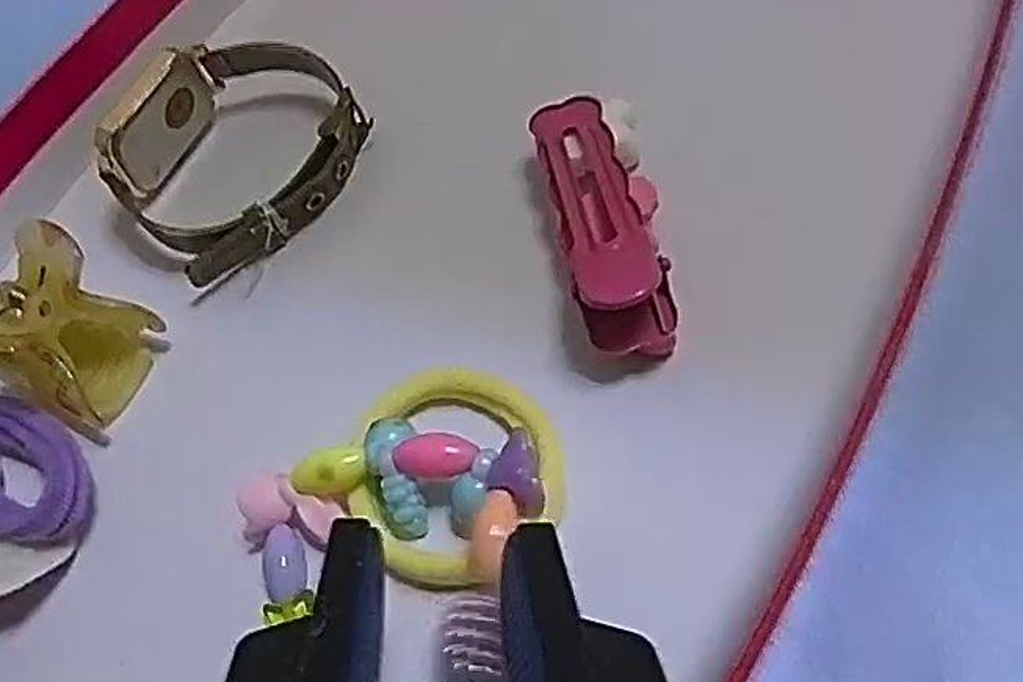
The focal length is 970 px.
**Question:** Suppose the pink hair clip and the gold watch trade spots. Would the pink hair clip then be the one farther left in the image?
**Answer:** yes

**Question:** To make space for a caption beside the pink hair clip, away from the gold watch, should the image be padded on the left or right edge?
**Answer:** right

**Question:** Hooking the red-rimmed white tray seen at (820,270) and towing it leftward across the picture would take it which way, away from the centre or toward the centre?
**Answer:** toward the centre

